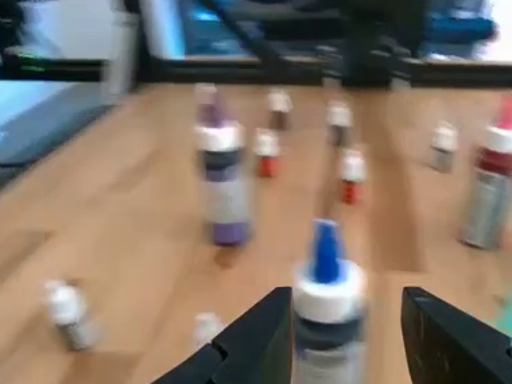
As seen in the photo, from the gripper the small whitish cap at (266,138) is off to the left.
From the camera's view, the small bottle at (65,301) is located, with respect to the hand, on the left.
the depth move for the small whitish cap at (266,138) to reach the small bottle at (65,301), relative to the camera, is closer
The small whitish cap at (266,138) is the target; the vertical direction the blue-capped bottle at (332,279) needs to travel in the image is up.
